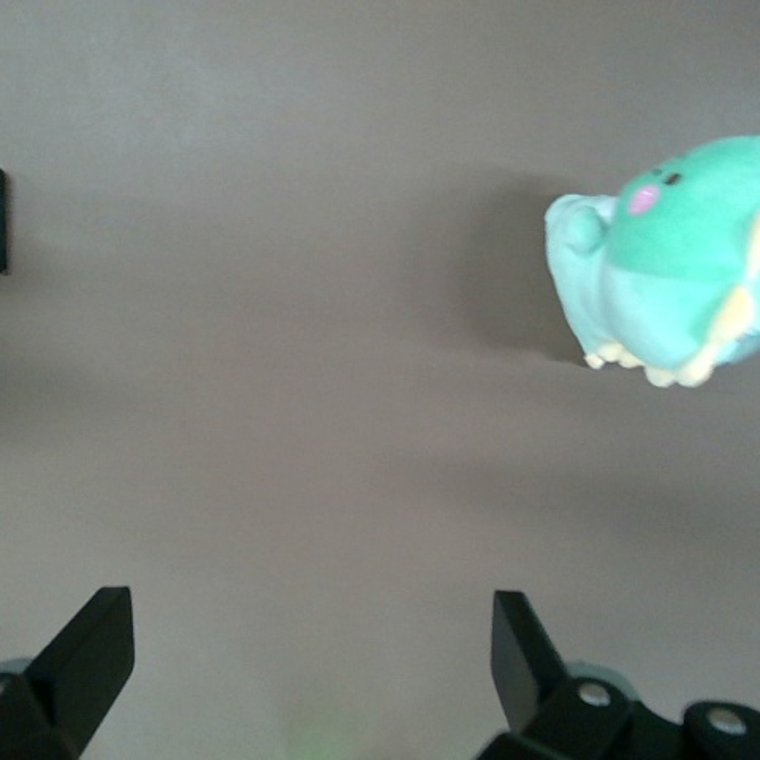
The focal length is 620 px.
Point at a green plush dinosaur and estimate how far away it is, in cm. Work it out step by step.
Pixel: (680, 273)
Endpoints: (657, 167), (729, 361)
Apparent span = sqrt((729 - 657)^2 + (361 - 167)^2) = 207 px
True span ≈ 11.1 cm
Distance from the camera = focal length * true span / apparent span = 620 * 11.1 / 207 = 33.2 cm
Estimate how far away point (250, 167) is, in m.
0.48
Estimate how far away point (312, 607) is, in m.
0.58
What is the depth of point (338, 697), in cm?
60.5
